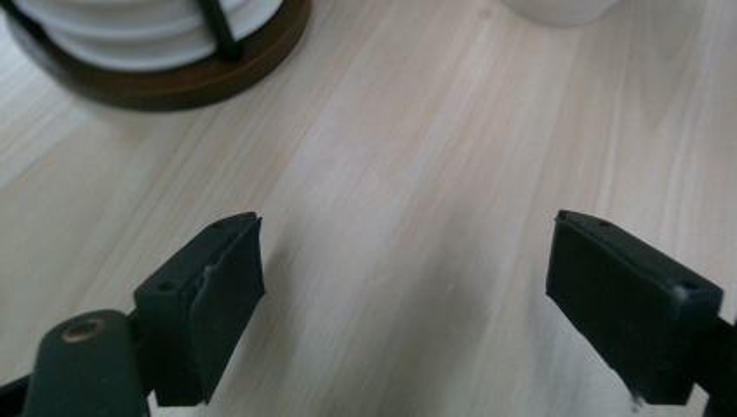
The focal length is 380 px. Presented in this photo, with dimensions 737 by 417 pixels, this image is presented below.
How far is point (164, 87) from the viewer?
12.6cm

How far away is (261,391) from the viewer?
0.11 metres

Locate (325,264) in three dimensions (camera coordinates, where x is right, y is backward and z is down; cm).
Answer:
(-1.4, -12.2, 1.8)

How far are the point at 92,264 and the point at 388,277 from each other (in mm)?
92

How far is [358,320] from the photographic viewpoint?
11.6 cm

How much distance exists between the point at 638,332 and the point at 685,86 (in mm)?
145

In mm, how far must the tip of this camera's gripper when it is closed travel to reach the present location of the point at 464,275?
28

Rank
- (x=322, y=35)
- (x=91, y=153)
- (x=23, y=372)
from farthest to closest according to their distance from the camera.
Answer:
(x=322, y=35) → (x=91, y=153) → (x=23, y=372)

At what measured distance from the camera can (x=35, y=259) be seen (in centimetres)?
11.4

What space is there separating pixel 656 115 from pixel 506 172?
7.2 cm

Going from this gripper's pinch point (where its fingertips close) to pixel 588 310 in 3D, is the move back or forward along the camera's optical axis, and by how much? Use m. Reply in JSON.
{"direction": "back", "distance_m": 0.032}

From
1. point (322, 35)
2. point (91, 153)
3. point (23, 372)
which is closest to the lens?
point (23, 372)

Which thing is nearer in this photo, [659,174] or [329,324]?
[329,324]

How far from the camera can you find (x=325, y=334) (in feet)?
0.38

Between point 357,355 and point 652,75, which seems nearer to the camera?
point 357,355

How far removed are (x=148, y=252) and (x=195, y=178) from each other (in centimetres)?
2.8

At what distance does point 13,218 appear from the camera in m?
0.12

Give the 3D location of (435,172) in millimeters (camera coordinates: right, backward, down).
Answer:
(24, -136, -13)

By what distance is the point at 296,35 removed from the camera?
5.77 inches

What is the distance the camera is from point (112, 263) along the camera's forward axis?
0.380ft

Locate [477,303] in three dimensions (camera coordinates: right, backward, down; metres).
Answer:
(0.035, -0.121, 0.030)

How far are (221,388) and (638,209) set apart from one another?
152mm

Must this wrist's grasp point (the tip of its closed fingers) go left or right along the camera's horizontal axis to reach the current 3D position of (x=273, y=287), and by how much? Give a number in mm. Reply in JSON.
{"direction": "left", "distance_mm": 39}

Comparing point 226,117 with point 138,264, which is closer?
point 138,264

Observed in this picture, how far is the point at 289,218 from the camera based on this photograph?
12.6 cm

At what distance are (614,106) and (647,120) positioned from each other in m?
0.01

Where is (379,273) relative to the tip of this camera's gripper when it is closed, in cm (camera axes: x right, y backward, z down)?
(-0.6, -0.9, 1.3)
